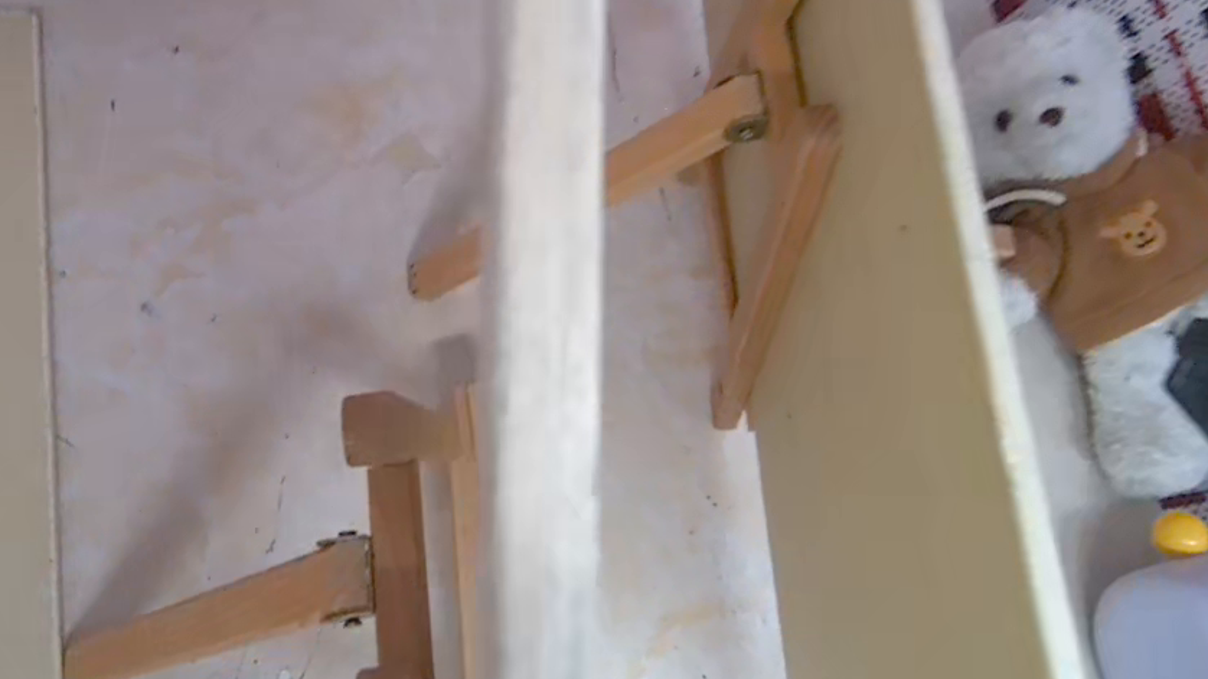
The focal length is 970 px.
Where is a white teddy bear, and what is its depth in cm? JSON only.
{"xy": [1119, 248], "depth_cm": 65.1}
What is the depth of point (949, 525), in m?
0.28
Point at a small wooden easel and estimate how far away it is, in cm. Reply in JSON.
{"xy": [753, 104], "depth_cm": 40.0}
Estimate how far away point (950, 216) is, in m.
0.27
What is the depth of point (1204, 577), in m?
0.58
